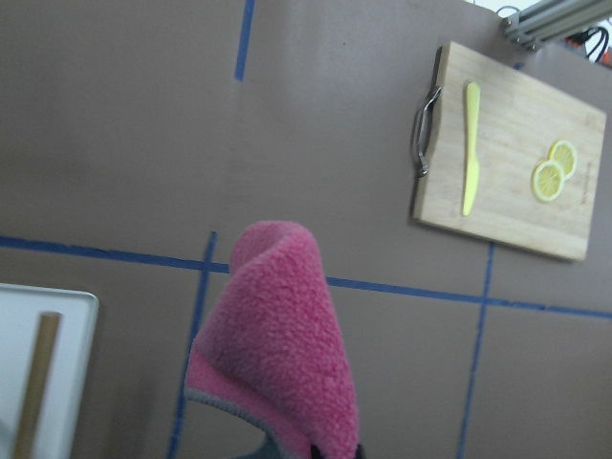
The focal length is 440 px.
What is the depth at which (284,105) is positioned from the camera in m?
0.507

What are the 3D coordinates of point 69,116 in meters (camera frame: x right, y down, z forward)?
(-0.225, -0.110, 0.421)

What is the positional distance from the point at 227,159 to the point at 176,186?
0.062 meters

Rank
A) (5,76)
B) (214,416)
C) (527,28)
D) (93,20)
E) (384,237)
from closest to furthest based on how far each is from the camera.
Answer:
(5,76)
(93,20)
(214,416)
(384,237)
(527,28)

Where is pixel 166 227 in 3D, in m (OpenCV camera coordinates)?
(-0.144, -0.005, 0.459)

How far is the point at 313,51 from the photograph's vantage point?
20.49 inches

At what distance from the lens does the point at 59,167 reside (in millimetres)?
418

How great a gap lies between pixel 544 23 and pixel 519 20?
0.037m

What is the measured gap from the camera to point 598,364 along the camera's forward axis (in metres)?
0.744

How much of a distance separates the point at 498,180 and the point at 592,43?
0.360m

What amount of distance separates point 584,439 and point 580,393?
0.266 feet

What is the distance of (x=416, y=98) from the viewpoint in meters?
0.580

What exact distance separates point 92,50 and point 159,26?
0.070 m

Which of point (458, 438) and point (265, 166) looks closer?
point (265, 166)

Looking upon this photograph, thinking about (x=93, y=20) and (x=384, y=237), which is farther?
(x=384, y=237)

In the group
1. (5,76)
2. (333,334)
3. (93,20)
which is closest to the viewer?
(333,334)

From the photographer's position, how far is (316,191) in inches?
20.72

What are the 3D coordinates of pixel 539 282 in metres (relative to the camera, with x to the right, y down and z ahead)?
(0.357, 0.077, 0.681)

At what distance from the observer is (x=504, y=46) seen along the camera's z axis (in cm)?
63.6

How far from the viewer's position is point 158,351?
18.05 inches

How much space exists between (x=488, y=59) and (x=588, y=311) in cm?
44.2

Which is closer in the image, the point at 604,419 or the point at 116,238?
the point at 116,238

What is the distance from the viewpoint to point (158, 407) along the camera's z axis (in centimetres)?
46.0
